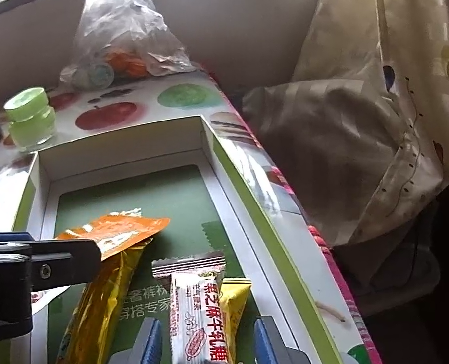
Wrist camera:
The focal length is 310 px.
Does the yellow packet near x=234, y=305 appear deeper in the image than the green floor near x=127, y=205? No
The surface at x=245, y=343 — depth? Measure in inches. Roughly 5.3 inches.
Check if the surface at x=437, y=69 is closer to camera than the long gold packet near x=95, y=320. No
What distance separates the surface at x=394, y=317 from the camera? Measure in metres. Maybe 0.678 metres.
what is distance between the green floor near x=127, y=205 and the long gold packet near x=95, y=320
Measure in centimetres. Straight line: 10.2 centimetres.
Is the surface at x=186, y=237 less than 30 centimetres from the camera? Yes
